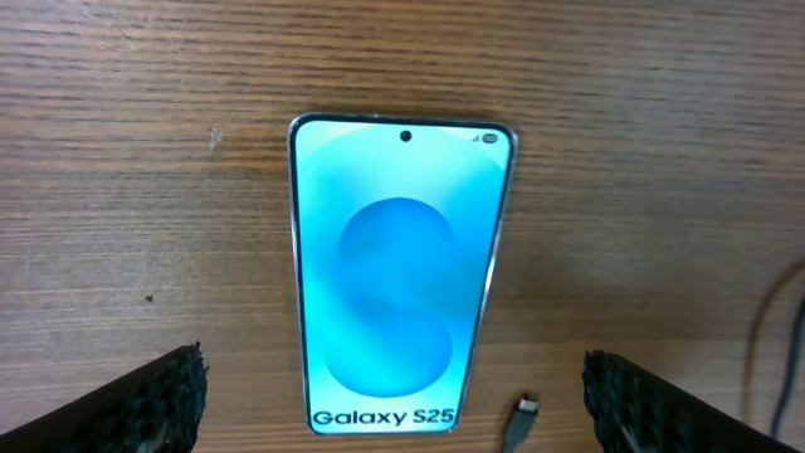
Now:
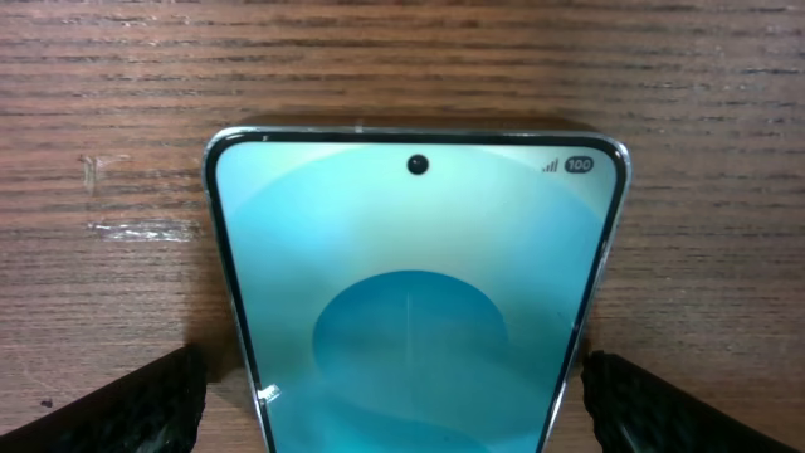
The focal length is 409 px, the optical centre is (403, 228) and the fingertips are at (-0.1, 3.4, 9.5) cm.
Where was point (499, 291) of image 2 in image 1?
[449, 211]
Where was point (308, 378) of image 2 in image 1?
[334, 272]
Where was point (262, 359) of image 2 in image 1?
[306, 258]
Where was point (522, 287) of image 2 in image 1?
[461, 209]
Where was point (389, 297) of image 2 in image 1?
[386, 214]
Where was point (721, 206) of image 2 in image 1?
[574, 169]
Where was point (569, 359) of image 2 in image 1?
[491, 257]
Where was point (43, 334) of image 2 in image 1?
[158, 244]
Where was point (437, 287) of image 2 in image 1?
[414, 209]
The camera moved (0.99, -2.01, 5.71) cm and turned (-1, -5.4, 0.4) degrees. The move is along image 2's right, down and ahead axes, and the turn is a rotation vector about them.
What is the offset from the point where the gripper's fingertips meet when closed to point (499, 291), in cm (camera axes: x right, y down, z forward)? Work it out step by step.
Match in image 1: (449, 211)
Lens distortion: small
Without the rotation = (449, 211) rotated by (1, 5.4, -0.4) degrees = (488, 203)
Parallax in y = 203 - 291 = -88 px
Pixels from centre = 203 - 228 = -25 px
Depth = (focal length · move down - pixels from centre · move ahead) / parallax = (409 · (-2.01) - (-25) · 5.71) / (-88) = (-822.09 - (-142.75)) / (-88) = -679.34 / (-88) = 7.7 cm
Right of the camera = (x - centre x) · depth / focal length = (499 - 403) · 7.7 / 409 = 1.8 cm
Down from the camera = (y - centre y) · depth / focal length = (291 - 228) · 7.7 / 409 = 1.2 cm
Offset = (right, down, depth) - fingertips = (1.8, 1.2, 7.7) - (-0.1, 3.4, 9.5) = (1.9, -2.2, -1.8) cm
Between the fingers? no
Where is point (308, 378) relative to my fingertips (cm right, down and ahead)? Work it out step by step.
Match in image 1: (334, 272)
Lens distortion: small
Without the rotation = (334, 272) rotated by (1, 5.4, -0.4) degrees = (374, 265)
Parallax in y = 265 - 378 = -113 px
Pixels from centre = 265 - 228 = 37 px
Depth = (focal length · move down - pixels from centre · move ahead) / parallax = (409 · (-2.01) - 37 · 5.71) / (-113) = (-822.09 - 211.27) / (-113) = -1033.36 / (-113) = 9.1 cm
Right of the camera = (x - centre x) · depth / focal length = (308 - 403) · 9.1 / 409 = -2.1 cm
Down from the camera = (y - centre y) · depth / focal length = (378 - 228) · 9.1 / 409 = 3.3 cm
Offset = (right, down, depth) - fingertips = (-2.1, 3.3, 9.1) - (-0.1, 3.4, 9.5) = (-2.0, -0.1, -0.4) cm
Between the fingers? maybe
